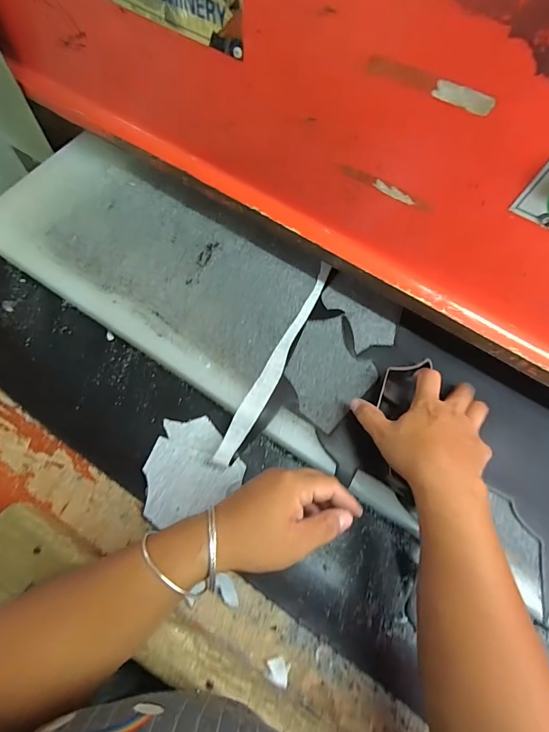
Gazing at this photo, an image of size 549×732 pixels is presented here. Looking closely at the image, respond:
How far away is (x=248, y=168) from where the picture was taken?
0.429 m

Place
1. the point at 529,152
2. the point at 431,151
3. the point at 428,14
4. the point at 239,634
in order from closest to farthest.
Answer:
the point at 428,14
the point at 529,152
the point at 431,151
the point at 239,634

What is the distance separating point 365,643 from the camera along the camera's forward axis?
1.254ft

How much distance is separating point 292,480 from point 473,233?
279mm

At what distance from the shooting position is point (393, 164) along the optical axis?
0.343 m

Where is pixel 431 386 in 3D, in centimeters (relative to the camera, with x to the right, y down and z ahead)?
(16.2, 2.1, 39.2)

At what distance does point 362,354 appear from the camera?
474 millimetres

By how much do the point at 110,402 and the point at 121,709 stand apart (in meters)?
0.310

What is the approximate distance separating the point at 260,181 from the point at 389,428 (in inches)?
12.05

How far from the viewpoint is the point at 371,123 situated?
323 millimetres

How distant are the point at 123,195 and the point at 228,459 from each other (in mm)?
392

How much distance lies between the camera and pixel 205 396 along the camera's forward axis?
464 millimetres

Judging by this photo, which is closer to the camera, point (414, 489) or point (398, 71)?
point (398, 71)

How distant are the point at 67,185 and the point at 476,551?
25.13 inches

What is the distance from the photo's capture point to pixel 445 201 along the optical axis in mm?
345

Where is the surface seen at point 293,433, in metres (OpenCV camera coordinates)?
(0.022, 0.076, 0.432)

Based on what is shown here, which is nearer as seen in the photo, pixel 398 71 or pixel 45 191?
pixel 398 71

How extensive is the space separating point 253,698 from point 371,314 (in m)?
0.416

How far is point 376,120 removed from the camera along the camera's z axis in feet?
1.044

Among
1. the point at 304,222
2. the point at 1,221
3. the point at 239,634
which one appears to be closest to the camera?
the point at 239,634

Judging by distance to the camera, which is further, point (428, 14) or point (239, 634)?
point (239, 634)

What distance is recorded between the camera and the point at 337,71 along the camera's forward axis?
0.305 meters

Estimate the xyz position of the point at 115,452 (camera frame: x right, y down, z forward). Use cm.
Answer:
(-18.0, 9.7, 42.9)
